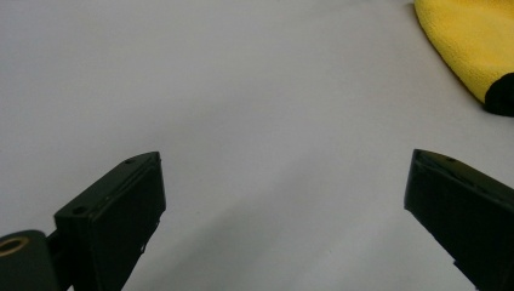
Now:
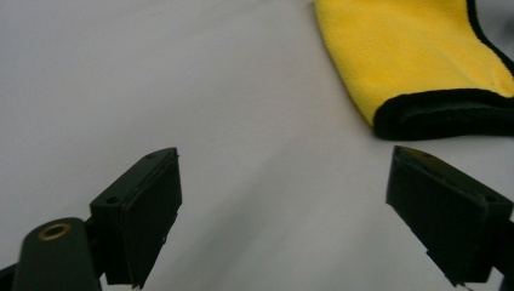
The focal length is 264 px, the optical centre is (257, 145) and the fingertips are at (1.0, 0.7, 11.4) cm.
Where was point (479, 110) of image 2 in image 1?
out of view
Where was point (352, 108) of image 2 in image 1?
[460, 87]
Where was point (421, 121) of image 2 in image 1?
out of view
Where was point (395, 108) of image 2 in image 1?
[506, 86]
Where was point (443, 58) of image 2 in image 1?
out of view
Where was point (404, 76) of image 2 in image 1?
[511, 61]
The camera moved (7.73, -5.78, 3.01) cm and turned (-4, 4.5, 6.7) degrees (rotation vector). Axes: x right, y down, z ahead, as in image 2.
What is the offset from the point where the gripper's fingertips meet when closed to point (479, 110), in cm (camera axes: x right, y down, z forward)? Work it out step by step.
Same point in image 1: out of view, so can't triangulate
Depth by eye ≈ 19.3 cm
Right of the camera ≈ 16.4 cm
Down from the camera ≈ -2.6 cm
Offset = (right, down, depth) - fingertips = (16.4, -2.6, 19.3) - (1.0, 0.7, 11.4) = (15.4, -3.3, 7.9) cm
Between the fingers? no
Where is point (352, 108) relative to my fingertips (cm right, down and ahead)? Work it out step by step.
Same point in image 1: (460, 87)
Lens distortion: small
Without the rotation = (460, 87) rotated by (4, -4.5, -6.7) degrees = (424, 50)
Disparity in x = 424 - 352 = 72 px
Pixels from centre = 424 - 257 = 167 px
Depth = (focal length * move right - pixels from centre * move ahead) / disparity = (264 * 7.73 - 167 * 3.01) / 72 = (2040.72 - 502.67) / 72 = 1538.05 / 72 = 21.4 cm
Right of the camera = (x - centre x) * depth / focal length = (352 - 257) * 21.4 / 264 = 7.7 cm
Down from the camera = (y - centre y) * depth / focal length = (108 - 145) * 21.4 / 264 = -3.0 cm
Offset = (right, down, depth) - fingertips = (7.7, -3.0, 21.4) - (1.0, 0.7, 11.4) = (6.7, -3.7, 10.0) cm
Between the fingers? no
